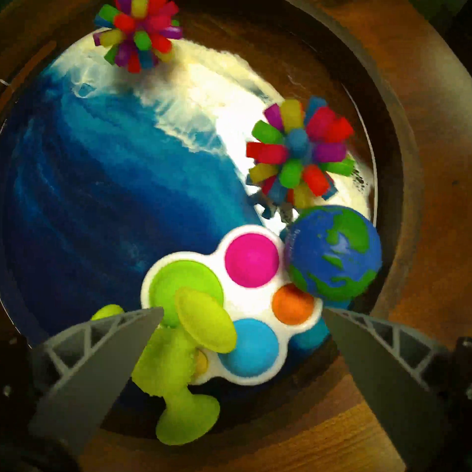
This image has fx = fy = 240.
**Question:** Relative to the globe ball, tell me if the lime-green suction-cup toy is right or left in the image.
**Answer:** Left.

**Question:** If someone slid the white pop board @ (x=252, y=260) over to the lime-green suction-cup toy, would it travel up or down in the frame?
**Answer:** Down.

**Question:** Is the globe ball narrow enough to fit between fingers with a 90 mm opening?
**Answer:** Yes.

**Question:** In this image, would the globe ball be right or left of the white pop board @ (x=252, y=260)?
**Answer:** Right.

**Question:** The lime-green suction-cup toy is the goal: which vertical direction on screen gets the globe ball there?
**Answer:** Down.

